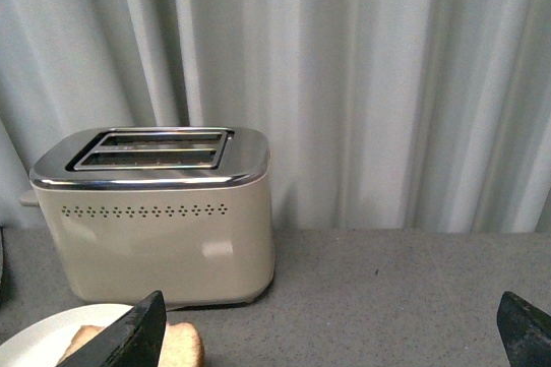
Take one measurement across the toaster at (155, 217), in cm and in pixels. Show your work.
Actual size ≈ 23.6 cm
Endpoints: (47, 223), (270, 211)
Size in the image = √((270 − 47)² + (223 − 211)²) = 223 px
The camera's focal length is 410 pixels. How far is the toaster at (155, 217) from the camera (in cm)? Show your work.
Distance = focal length × actual size ÷ size in the image = 410 × 23.6 ÷ 223 = 43.4 cm
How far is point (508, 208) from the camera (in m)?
0.634
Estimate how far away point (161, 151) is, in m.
0.450
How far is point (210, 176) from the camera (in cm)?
40.0
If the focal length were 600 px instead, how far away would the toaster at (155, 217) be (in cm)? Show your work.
Distance = focal length × actual size ÷ size in the image = 600 × 23.6 ÷ 223 = 63.5 cm
